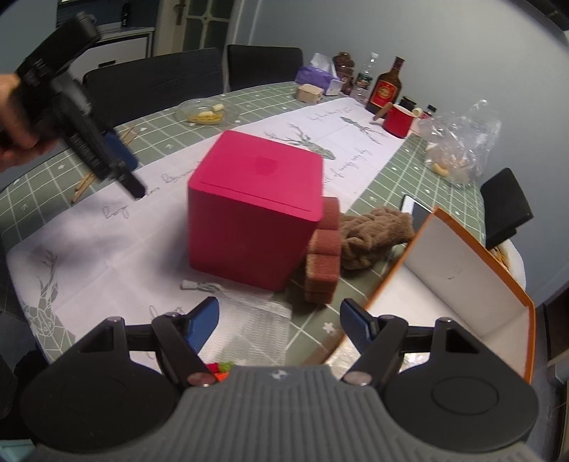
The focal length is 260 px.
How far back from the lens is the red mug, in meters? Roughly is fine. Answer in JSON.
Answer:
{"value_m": 0.72}
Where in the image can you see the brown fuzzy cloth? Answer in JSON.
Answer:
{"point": [377, 234]}
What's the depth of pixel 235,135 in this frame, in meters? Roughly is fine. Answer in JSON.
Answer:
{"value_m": 0.28}
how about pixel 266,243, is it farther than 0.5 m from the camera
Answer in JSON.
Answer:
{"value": false}
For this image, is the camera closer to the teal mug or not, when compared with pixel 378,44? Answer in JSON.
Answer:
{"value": null}
